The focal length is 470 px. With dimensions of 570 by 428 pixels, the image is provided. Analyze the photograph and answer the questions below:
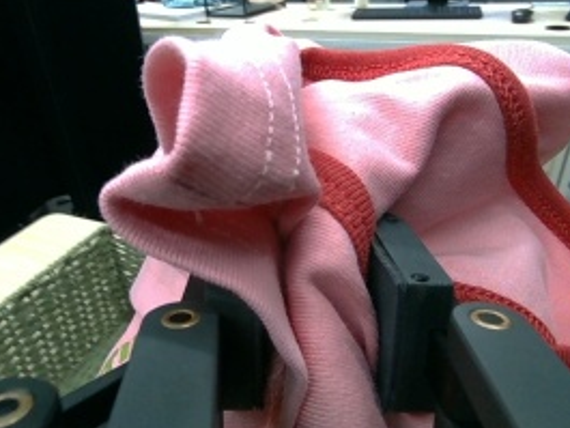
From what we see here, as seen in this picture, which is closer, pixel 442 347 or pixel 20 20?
pixel 442 347

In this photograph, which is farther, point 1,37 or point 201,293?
point 1,37

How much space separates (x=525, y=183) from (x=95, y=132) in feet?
4.836

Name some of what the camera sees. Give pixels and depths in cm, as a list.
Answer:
- cloth (414, 168): 9.3 cm

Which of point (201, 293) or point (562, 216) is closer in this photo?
point (201, 293)

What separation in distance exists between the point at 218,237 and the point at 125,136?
1.496 meters

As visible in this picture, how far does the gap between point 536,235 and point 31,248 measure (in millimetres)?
670

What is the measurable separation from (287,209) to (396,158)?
27 mm

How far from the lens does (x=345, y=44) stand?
4.799ft

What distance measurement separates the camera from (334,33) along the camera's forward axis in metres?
1.460

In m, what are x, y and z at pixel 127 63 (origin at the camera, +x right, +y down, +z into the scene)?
(-0.459, -0.440, 1.346)

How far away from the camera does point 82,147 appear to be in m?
1.429

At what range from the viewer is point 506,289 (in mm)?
103

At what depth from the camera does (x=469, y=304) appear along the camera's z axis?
75mm

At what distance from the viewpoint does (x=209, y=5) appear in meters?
1.859

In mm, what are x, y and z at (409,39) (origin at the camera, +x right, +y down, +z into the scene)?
(368, -516, 1396)

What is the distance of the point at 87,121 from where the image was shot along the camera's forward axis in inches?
54.80

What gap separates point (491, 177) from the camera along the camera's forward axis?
0.112 m
